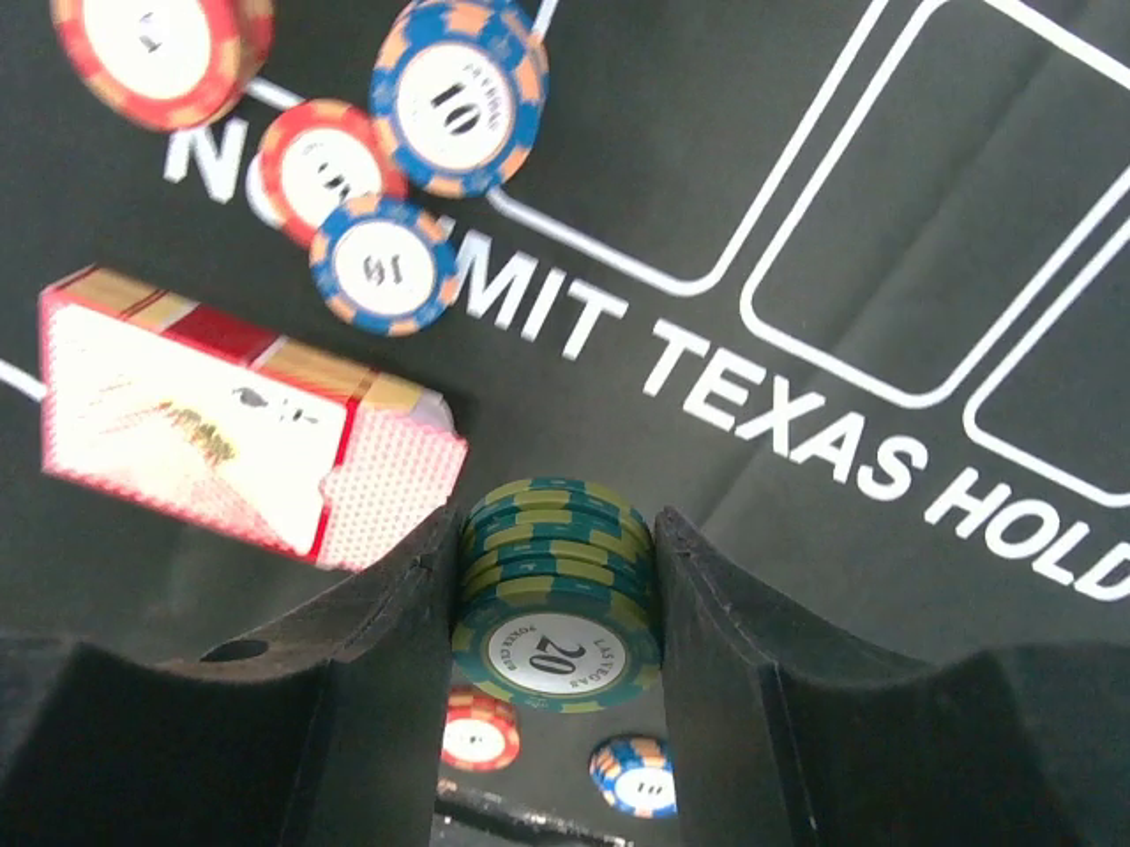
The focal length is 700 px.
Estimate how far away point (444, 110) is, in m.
0.163
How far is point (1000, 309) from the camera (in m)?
0.191
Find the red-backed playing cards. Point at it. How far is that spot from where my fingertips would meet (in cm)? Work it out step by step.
Where the fingertips would meet: at (558, 522), depth ≈ 14.9 cm
Red-backed playing cards: at (228, 424), depth ≈ 20.3 cm
Ahead = object depth - fingertip depth = 20.3 - 14.9 = 5.4 cm
Right of the fingertips ≈ -9.8 cm
Down from the fingertips ≈ -2.2 cm
Straight-line distance = √(ahead² + right² + down²) = √(5.4² + (-9.8)² + (-2.2)²) = 11.4 cm
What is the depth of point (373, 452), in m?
0.206
